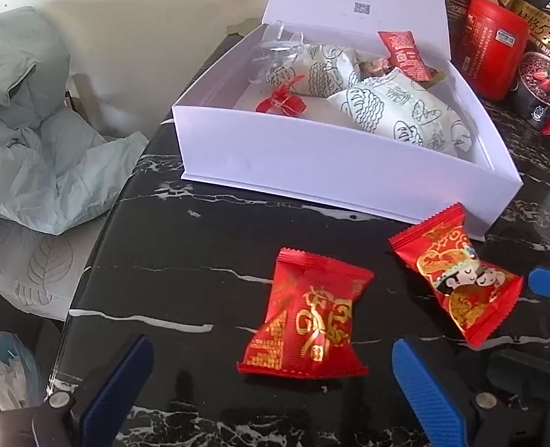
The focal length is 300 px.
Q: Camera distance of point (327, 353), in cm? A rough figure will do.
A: 11 centimeters
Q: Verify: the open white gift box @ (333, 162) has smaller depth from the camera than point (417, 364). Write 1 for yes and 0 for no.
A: 0
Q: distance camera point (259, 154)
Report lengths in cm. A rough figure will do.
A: 18 centimeters
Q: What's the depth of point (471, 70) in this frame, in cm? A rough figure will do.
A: 34 centimeters
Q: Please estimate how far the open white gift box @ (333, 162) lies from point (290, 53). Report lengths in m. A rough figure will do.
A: 0.15 meters
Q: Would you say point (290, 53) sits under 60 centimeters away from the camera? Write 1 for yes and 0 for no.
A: 1
